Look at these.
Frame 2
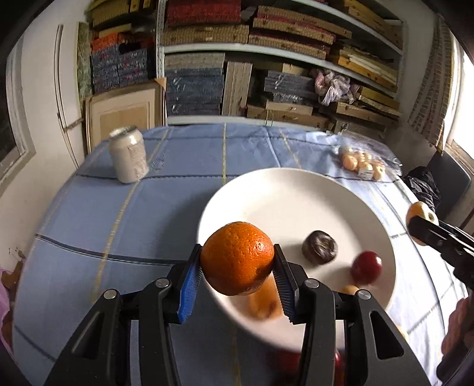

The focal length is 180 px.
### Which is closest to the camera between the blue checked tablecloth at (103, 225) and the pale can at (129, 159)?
The blue checked tablecloth.

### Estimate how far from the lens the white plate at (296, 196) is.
0.274 m.

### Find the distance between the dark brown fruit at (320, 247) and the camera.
0.184 m.

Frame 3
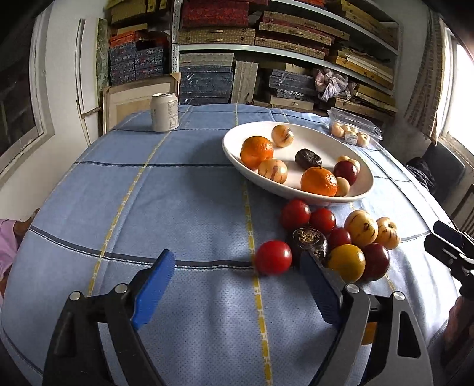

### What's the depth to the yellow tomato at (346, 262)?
0.133 m.

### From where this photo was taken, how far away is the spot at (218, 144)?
0.334 m.

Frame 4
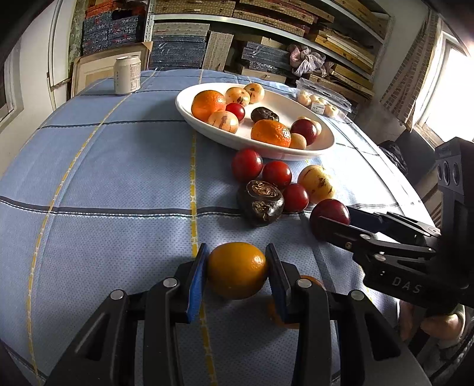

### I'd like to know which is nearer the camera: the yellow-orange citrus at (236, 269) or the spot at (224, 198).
The yellow-orange citrus at (236, 269).

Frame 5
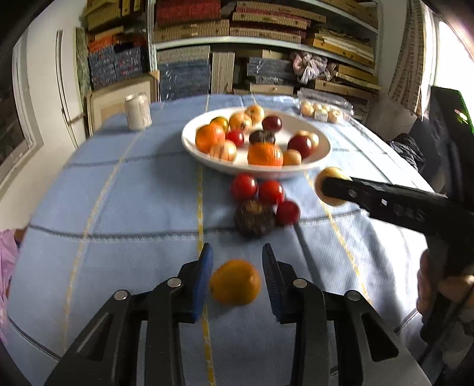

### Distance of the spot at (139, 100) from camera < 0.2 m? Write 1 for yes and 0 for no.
0

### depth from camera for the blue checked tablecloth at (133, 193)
0.227 m.

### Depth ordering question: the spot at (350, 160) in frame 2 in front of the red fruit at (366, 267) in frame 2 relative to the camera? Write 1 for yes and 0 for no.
0

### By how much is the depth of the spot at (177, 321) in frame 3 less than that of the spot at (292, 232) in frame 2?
0.115 m.

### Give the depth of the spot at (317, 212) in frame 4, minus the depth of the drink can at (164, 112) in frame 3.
-0.187 m.

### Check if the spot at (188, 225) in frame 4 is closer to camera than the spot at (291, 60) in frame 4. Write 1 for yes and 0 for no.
1

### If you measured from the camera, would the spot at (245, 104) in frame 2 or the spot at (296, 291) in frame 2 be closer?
The spot at (296, 291) in frame 2.

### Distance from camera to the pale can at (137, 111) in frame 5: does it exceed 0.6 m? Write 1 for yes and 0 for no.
0

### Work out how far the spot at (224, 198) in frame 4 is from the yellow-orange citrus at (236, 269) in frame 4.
0.086 m.

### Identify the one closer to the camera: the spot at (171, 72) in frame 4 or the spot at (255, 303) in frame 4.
The spot at (255, 303) in frame 4.

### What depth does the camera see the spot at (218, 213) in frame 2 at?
0.213 m.

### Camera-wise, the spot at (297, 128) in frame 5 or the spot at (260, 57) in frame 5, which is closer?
The spot at (297, 128) in frame 5.

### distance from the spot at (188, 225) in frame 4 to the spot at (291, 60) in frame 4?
1.429 m.

